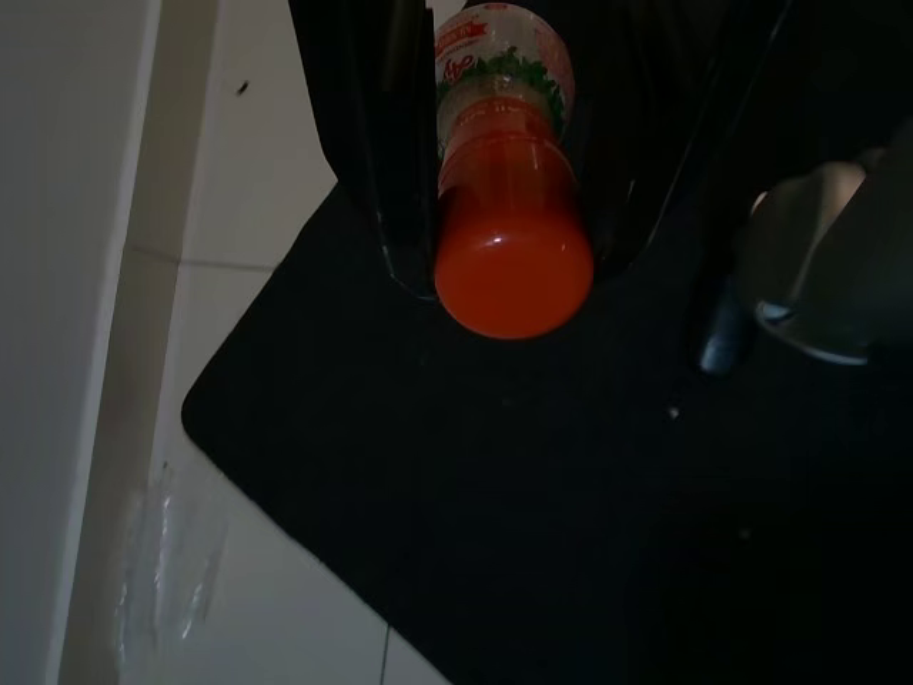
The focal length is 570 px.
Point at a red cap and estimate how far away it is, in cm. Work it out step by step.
Location: (515, 253)
Endpoints: (442, 219), (579, 219)
Apparent span = 579 − 442 = 137 px
Real span ≈ 2.0 cm
Distance from the camera = focal length × real span ÷ apparent span = 570 × 2.0 ÷ 137 = 8.3 cm
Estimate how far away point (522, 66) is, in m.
0.10
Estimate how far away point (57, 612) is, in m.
0.66
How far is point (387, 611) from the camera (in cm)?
67.9
